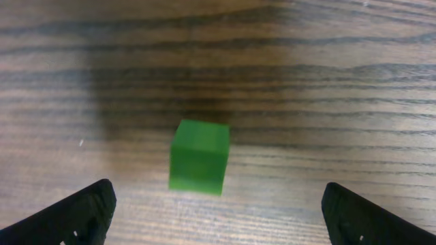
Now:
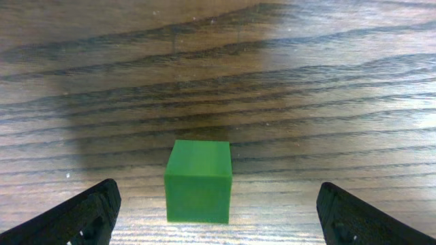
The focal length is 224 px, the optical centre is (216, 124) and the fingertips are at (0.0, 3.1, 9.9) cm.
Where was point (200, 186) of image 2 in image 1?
[201, 160]
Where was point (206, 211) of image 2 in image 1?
[202, 184]
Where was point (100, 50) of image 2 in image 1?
[124, 32]
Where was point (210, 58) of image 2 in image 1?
[219, 50]
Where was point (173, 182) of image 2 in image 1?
[178, 156]
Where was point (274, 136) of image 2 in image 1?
[268, 124]
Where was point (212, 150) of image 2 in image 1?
[212, 132]
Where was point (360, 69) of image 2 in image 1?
[350, 72]
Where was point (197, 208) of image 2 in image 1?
[195, 181]
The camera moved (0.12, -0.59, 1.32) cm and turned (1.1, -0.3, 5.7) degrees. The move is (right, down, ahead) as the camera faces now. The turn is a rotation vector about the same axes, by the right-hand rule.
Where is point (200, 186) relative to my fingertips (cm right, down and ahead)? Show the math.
Same point in image 1: (201, 160)
Lens distortion: small
Without the rotation = (201, 160) rotated by (-1.1, 0.3, -5.7) degrees = (206, 166)
Shift in y = 166 − 186 = -20 px
Pixels from centre = 166 − 124 = 42 px
Depth = (focal length × move down − pixels from centre × move ahead) / shift = (224 × (-0.59) − 42 × 1.32) / (-20) = (-132.16 − 55.44) / (-20) = -187.6 / (-20) = 9.4 cm
Right of the camera = (x − centre x) × depth / focal length = (200 − 216) × 9.4 / 224 = -0.7 cm
Down from the camera = (y − centre y) × depth / focal length = (186 − 124) × 9.4 / 224 = 2.6 cm
Offset = (right, down, depth) − fingertips = (-0.7, 2.6, 9.4) − (0.0, 3.1, 9.9) = (-0.7, -0.5, -0.5) cm
Between the fingers? yes
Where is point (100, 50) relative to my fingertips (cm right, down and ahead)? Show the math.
Same point in image 1: (124, 32)
Lens distortion: small
Without the rotation = (124, 32) rotated by (-1.1, 0.3, -5.7) degrees = (118, 47)
Shift in x = 118 − 100 = 18 px
Pixels from centre = 118 − 216 = -98 px
Depth = (focal length × move right − pixels from centre × move ahead) / shift = (224 × 0.12 − (-98) × 1.32) / 18 = (26.88 − (-129.36)) / 18 = 156.24 / 18 = 8.7 cm
Right of the camera = (x − centre x) × depth / focal length = (100 − 216) × 8.7 / 224 = -4.5 cm
Down from the camera = (y − centre y) × depth / focal length = (50 − 124) × 8.7 / 224 = -2.9 cm
Offset = (right, down, depth) − fingertips = (-4.5, -2.9, 8.7) − (0.0, 3.1, 9.9) = (-4.5, -6.0, -1.2) cm
Between the fingers? no
